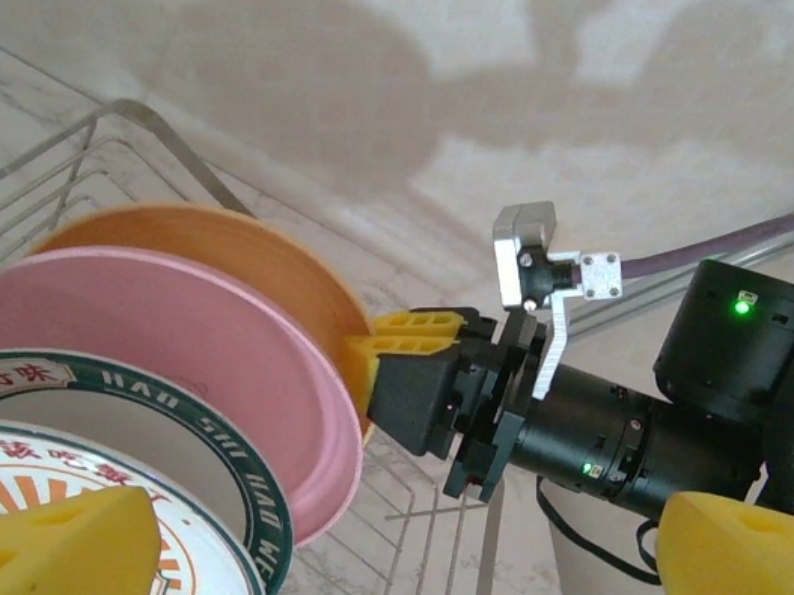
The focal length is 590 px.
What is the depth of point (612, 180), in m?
0.607
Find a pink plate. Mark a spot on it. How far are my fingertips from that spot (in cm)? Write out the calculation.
Where the fingertips would meet: pixel (407, 521), depth ≈ 9.5 cm
Pink plate: pixel (154, 311), depth ≈ 26.0 cm
Forward = object depth - fingertip depth = 26.0 - 9.5 = 16.5 cm
Right of the fingertips ≈ -11.1 cm
Down from the fingertips ≈ -4.2 cm
Total distance = √(forward² + right² + down²) = √(16.5² + (-11.1)² + (-4.2)²) = 20.3 cm
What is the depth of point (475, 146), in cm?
54.9
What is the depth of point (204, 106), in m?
0.483
